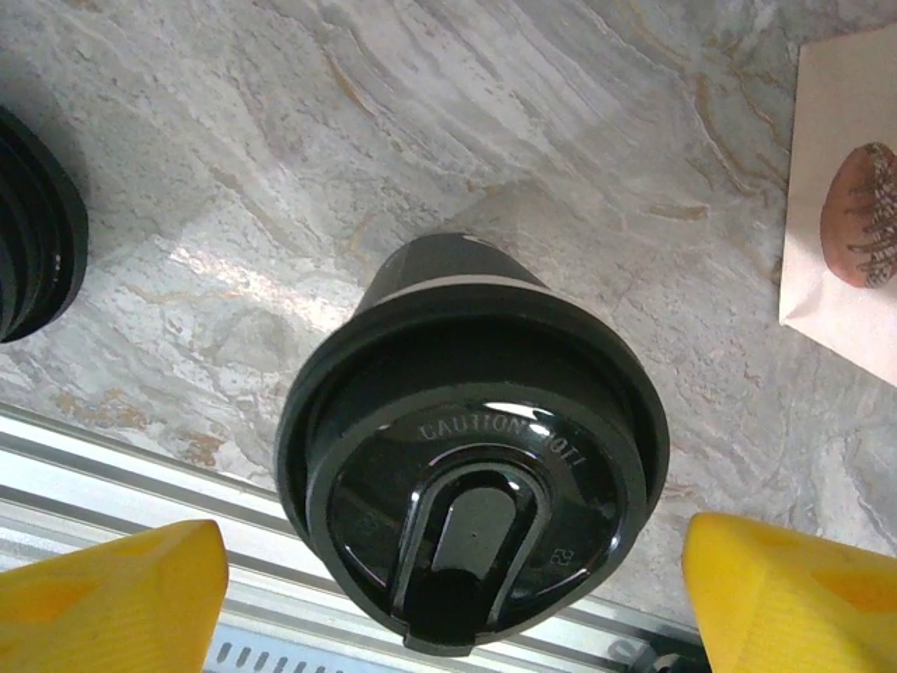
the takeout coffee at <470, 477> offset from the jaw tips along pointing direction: 1.6 centimetres
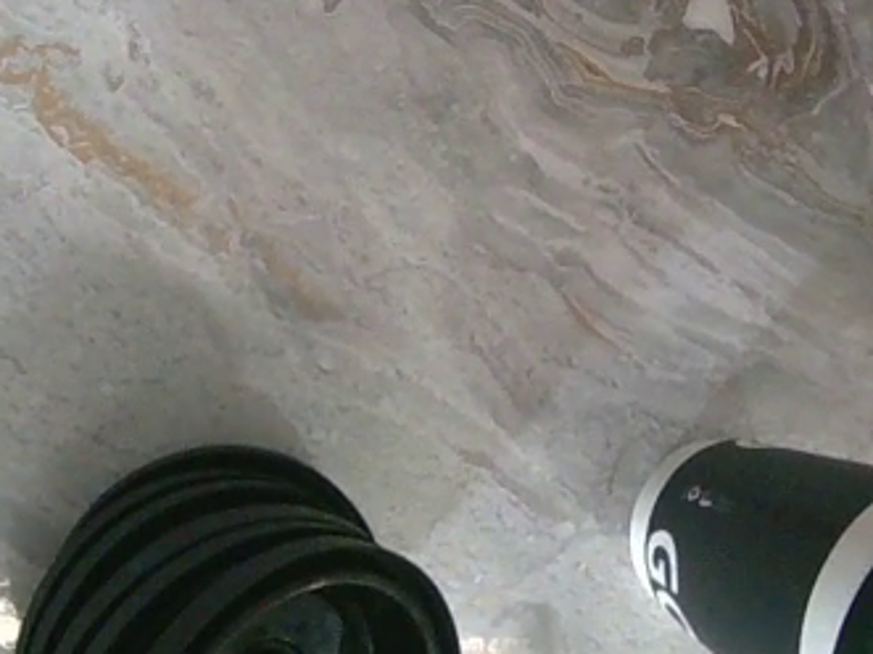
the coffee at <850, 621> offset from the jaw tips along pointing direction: 11.4 centimetres
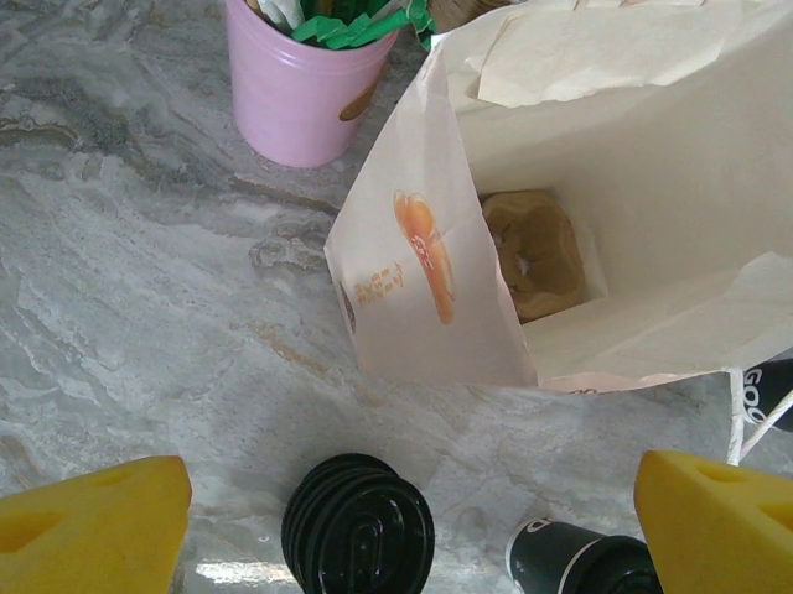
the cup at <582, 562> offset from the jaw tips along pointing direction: 14.1 centimetres
